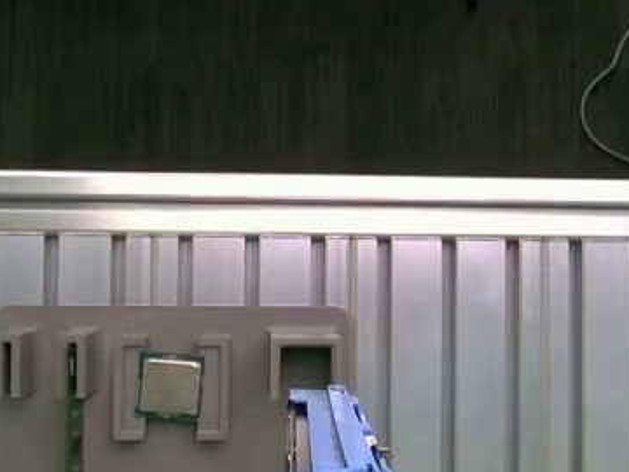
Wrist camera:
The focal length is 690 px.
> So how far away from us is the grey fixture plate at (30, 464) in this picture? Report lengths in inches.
The camera is separated from the grey fixture plate at (30, 464) by 15.4 inches.
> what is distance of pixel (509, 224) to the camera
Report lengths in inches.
Pixel (509, 224) lies at roughly 16.8 inches from the camera.
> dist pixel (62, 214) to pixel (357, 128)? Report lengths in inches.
From pixel (62, 214) to pixel (357, 128) it is 35.6 inches.
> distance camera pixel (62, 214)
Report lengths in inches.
The camera sees pixel (62, 214) at a depth of 16.0 inches.
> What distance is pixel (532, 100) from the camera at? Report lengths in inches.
The depth of pixel (532, 100) is 50.8 inches.
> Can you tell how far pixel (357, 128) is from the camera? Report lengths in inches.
As far as I can tell, pixel (357, 128) is 49.7 inches from the camera.
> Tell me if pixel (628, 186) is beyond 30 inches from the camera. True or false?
False
